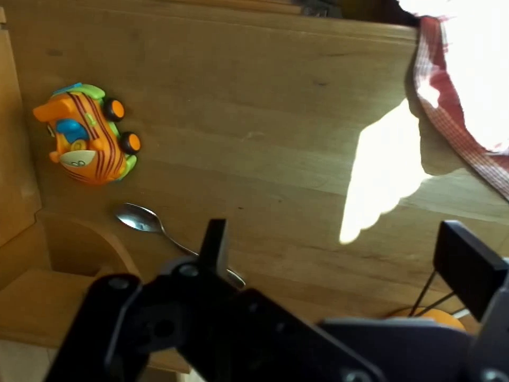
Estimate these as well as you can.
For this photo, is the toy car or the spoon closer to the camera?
The toy car
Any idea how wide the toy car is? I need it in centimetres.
9.6 cm
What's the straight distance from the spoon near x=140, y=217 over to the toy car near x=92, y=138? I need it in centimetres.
13.2 cm
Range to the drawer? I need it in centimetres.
36.0 cm
